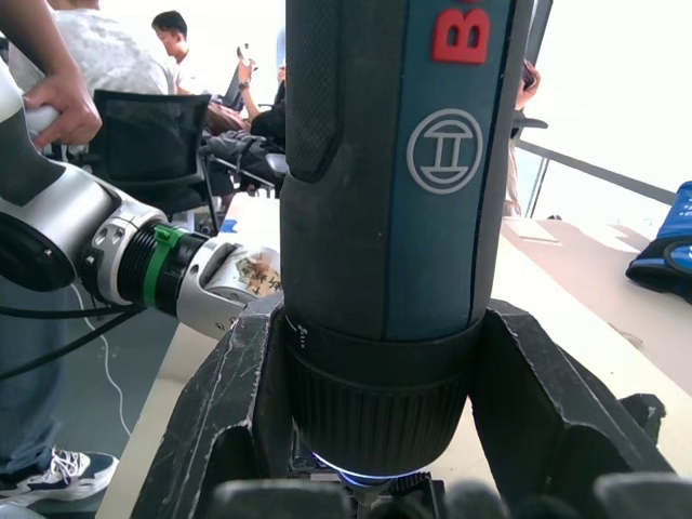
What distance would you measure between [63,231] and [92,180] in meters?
0.042

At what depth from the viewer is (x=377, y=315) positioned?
0.218ft

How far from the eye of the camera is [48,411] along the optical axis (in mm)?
837

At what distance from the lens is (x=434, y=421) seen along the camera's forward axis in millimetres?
79

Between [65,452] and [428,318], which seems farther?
[65,452]

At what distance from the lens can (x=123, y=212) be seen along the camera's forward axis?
26.5 centimetres

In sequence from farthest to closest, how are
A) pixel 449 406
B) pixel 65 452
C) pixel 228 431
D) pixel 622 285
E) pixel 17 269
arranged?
pixel 65 452
pixel 622 285
pixel 17 269
pixel 449 406
pixel 228 431

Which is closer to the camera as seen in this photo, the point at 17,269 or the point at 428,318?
the point at 428,318

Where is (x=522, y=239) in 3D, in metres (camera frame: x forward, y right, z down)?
(0.615, 0.250, -0.027)

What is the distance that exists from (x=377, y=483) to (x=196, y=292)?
7.45 inches

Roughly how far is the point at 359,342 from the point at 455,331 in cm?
1.6

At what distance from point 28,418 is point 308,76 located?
1.002 meters

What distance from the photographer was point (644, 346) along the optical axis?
1.231ft

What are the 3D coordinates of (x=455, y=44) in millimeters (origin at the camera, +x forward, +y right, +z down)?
(57, 14, -28)

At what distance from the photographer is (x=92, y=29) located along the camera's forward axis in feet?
4.040

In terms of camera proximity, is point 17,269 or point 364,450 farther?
point 17,269

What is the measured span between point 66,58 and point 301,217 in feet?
2.148

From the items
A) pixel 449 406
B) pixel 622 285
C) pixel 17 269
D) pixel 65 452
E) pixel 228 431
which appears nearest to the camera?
pixel 228 431

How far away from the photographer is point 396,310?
0.066 m

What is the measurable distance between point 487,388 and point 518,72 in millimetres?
54

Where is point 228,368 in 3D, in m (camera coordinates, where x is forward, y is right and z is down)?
(0.064, -0.018, 0.017)

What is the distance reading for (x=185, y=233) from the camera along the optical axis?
271 millimetres

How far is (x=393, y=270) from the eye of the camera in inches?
2.52
